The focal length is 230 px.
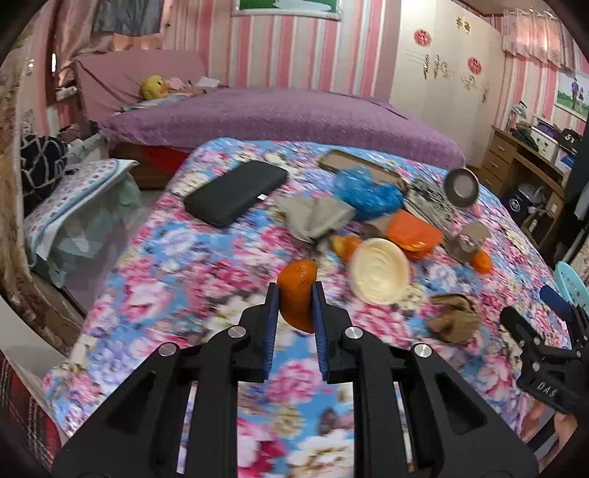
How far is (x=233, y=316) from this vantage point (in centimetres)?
16.5

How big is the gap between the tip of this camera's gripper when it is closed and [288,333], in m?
0.048

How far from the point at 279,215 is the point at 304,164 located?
0.152 meters

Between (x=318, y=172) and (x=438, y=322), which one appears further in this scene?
(x=318, y=172)

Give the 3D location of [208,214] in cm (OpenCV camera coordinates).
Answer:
(-9.8, -2.3, 24.7)

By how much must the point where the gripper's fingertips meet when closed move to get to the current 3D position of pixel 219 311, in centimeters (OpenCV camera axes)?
(-5.9, 2.7, 3.6)

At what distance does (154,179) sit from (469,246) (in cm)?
132.3

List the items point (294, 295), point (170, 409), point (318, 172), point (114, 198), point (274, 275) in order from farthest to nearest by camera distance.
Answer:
point (114, 198), point (318, 172), point (274, 275), point (294, 295), point (170, 409)

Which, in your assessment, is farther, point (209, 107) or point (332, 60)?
point (332, 60)

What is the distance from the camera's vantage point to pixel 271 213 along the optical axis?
0.902ft

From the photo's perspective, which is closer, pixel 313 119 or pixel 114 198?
pixel 114 198

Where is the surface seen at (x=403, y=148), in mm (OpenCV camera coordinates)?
(511, -401, 929)

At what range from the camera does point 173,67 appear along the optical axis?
154.4cm

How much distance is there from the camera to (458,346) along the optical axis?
0.147 meters

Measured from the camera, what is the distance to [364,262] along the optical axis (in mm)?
193

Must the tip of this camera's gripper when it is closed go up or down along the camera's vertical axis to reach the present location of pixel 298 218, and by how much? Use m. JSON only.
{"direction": "up", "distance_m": 0.051}

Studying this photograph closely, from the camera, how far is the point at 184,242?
0.730 ft

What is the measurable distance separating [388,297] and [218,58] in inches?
124.42

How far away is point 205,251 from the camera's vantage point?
21.7cm

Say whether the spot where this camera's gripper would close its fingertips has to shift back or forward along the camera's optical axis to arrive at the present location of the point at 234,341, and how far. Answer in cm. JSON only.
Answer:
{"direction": "back", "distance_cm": 6.1}

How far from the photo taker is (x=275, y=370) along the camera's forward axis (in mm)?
138

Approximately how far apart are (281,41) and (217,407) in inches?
120.79

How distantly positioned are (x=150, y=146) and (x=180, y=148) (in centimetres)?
19.7

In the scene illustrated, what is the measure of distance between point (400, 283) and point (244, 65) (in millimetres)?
3028

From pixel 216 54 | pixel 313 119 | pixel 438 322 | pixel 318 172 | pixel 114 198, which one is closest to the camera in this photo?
pixel 438 322

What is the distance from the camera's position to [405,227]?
235 mm

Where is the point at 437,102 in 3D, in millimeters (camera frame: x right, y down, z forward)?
(1572, -1453, 1818)
